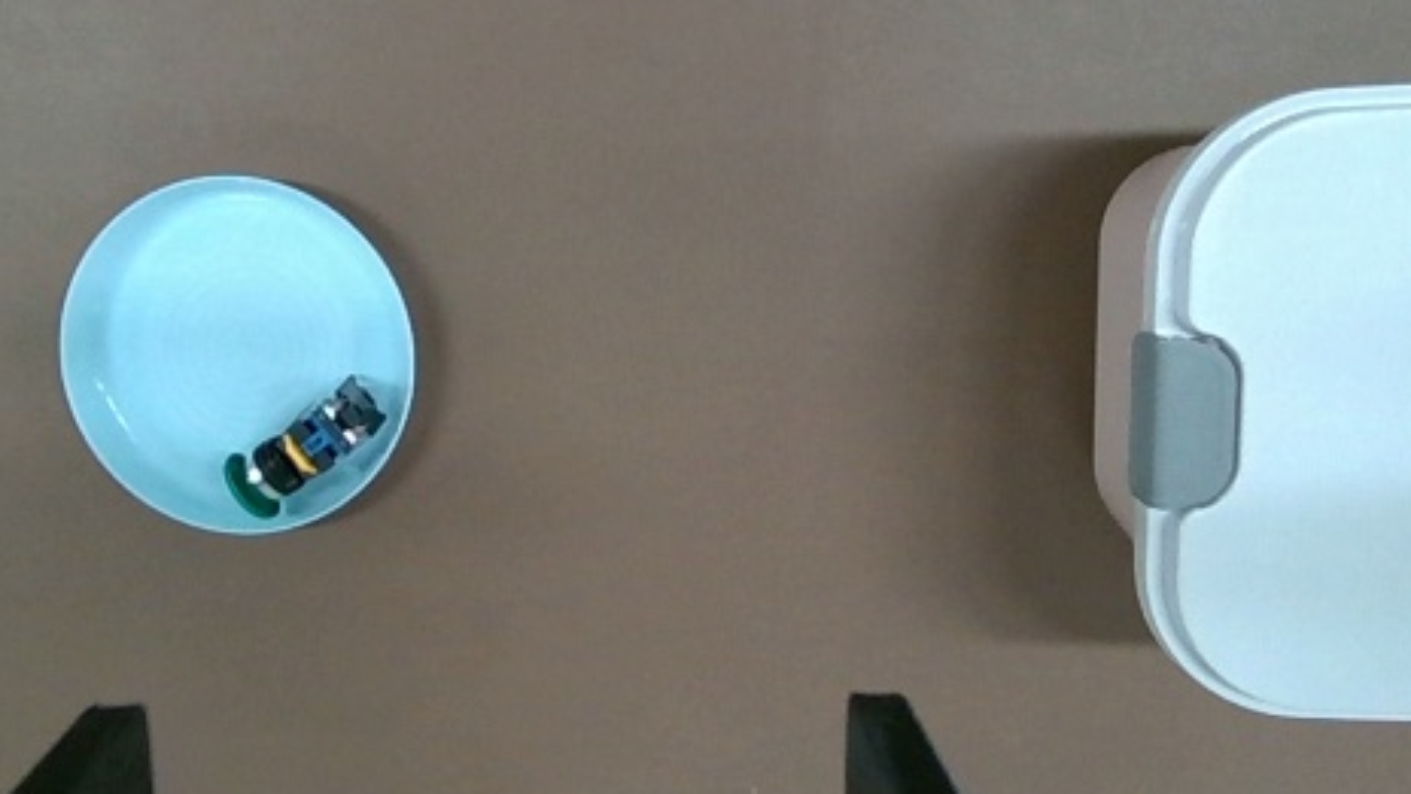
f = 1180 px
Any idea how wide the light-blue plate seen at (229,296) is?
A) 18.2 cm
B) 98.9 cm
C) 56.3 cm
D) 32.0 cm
A) 18.2 cm

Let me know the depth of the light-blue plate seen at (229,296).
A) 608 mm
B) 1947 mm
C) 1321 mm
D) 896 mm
A) 608 mm

